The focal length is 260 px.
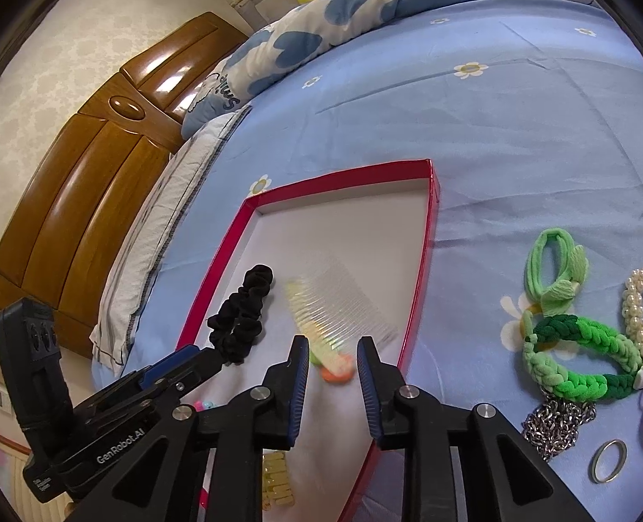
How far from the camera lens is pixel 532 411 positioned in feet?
0.249

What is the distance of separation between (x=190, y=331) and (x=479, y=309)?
0.247 meters

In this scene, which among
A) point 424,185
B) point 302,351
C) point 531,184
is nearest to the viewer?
point 302,351

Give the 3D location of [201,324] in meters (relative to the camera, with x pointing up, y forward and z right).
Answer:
(-0.063, 0.241, -0.123)

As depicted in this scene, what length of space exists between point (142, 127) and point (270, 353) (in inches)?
41.39

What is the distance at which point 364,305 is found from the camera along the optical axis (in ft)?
0.530

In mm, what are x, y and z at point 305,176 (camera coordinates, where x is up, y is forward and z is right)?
(94, 280, -18)

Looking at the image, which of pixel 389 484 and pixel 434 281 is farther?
pixel 434 281

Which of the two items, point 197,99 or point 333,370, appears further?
point 197,99

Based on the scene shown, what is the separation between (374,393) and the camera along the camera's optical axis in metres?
0.078

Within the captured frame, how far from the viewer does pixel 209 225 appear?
0.384 metres

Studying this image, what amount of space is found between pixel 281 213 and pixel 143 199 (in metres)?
0.791

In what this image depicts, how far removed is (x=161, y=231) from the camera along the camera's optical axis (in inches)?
19.02

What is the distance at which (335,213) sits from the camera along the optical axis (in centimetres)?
22.2

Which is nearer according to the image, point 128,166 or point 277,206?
point 277,206

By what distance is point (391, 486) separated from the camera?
0.308ft

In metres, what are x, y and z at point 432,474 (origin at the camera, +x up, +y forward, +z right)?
(-0.048, 0.040, 0.025)

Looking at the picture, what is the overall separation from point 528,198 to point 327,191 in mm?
166

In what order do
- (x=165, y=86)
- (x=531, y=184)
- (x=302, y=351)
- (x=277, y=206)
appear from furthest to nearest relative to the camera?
(x=165, y=86), (x=277, y=206), (x=531, y=184), (x=302, y=351)

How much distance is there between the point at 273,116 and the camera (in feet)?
1.548

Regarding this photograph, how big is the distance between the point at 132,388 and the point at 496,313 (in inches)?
9.84

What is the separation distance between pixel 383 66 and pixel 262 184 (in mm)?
273

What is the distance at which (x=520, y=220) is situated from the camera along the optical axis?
0.410 feet
